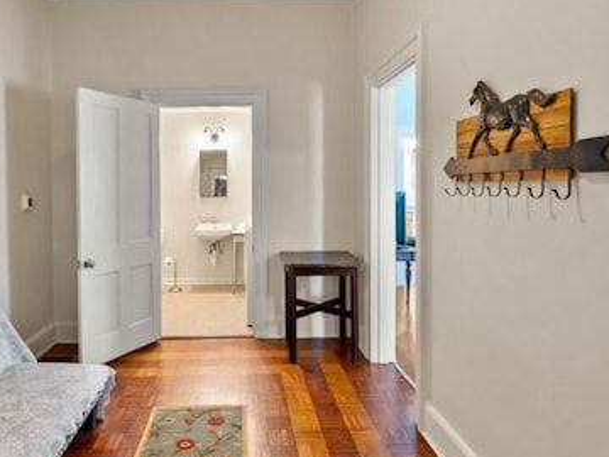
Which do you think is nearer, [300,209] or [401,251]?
[300,209]

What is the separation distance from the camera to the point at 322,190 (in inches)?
157

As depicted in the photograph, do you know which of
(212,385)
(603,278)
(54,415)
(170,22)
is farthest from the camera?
(170,22)

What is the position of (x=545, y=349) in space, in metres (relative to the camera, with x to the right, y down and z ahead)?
(0.73, 0.37, 1.58)

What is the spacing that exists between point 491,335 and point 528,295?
308mm

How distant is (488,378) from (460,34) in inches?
55.1

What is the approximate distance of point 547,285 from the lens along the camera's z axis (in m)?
1.57

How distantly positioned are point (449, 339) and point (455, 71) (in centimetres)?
120

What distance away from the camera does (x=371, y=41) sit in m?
3.38

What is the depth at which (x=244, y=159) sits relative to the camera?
19.9 feet

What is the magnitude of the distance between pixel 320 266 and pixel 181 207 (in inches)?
124

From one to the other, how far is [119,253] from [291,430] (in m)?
1.79

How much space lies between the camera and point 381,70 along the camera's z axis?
316cm

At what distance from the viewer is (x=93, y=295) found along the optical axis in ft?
10.3

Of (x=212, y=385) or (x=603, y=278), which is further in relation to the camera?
(x=212, y=385)

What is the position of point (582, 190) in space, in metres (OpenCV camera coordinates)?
(0.76, -0.11, 1.40)

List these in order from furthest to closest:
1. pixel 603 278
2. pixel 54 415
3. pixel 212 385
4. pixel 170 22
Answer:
pixel 170 22, pixel 212 385, pixel 54 415, pixel 603 278

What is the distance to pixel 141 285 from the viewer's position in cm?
361

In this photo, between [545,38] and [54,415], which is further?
[54,415]

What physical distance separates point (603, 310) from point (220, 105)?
315cm

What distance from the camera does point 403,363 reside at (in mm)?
3621

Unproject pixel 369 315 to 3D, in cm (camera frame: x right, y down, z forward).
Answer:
(45, 63, 361)

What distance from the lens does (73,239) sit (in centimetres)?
371
